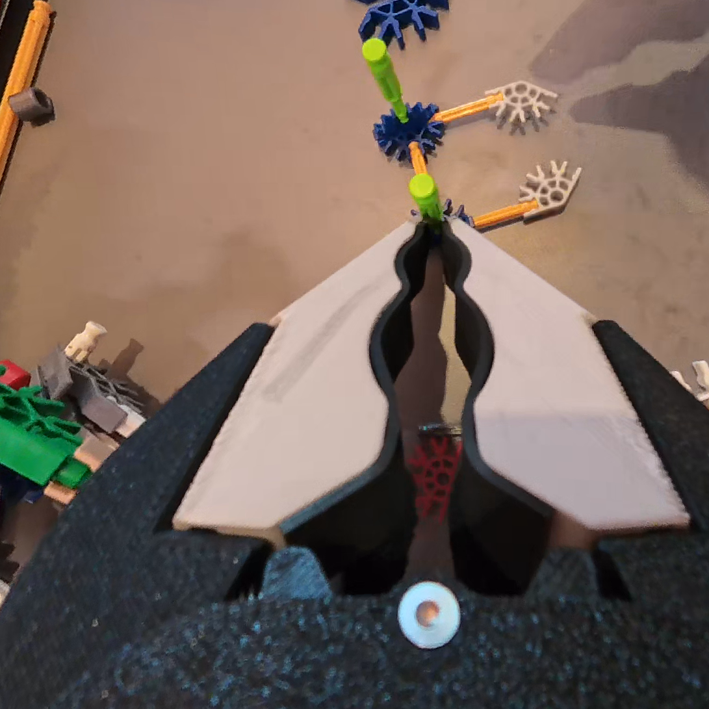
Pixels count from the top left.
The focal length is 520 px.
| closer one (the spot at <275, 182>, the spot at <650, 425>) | the spot at <650, 425> |
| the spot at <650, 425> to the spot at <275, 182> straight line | 14.3 centimeters |
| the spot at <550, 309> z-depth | 9.4 centimeters |
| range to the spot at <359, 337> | 9.4 centimeters |
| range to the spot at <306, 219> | 17.3 centimeters |
